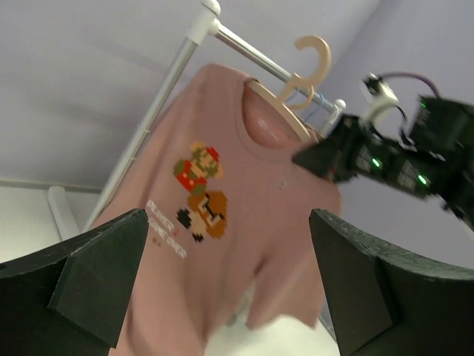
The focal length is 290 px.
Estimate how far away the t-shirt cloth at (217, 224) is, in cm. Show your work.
True size ≈ 49.5 cm
Opposite edges: (201, 69), (228, 316)
Size in the image = sqrt((228 - 201)^2 + (316 - 69)^2) = 248 px
Depth = focal length * true size / size in the image = 290 * 49.5 / 248 = 57.9 cm
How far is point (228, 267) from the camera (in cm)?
57.7
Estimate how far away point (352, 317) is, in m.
0.095
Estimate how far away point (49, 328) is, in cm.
7.3
